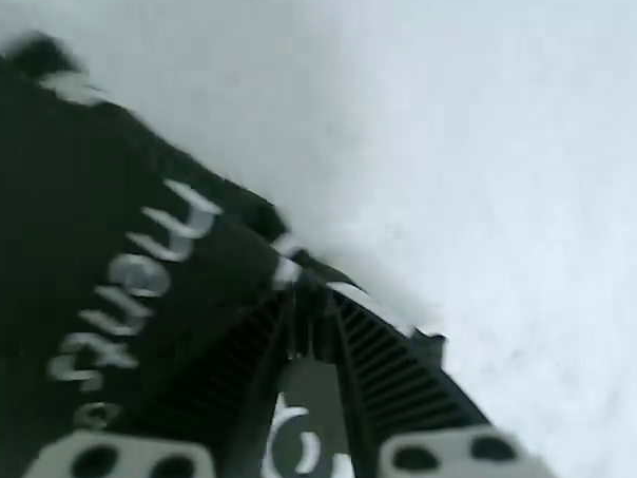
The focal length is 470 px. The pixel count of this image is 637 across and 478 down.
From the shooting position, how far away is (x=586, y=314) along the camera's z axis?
0.506 feet

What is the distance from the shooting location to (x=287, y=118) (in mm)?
146

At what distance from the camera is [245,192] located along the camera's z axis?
0.483ft

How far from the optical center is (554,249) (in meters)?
0.151

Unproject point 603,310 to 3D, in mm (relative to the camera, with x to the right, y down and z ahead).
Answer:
(94, 24, 154)

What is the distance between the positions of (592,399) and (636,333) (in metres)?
0.026

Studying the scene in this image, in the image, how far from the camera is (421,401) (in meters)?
0.090

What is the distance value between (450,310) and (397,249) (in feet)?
0.089

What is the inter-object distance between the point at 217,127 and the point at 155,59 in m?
0.026

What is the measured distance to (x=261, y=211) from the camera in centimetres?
14.8

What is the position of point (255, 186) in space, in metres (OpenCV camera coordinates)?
(-0.019, -0.016, 0.149)

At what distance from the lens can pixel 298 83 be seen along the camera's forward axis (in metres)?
0.145

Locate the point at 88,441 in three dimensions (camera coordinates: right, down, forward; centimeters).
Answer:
(-3.6, 3.1, 7.5)

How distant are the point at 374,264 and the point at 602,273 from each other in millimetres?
75

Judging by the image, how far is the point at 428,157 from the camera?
14.8cm

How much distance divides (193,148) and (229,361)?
0.073 m

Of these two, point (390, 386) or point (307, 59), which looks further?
point (307, 59)

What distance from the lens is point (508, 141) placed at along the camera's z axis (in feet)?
0.483

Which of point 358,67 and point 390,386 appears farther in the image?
point 358,67

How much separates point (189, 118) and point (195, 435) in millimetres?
96
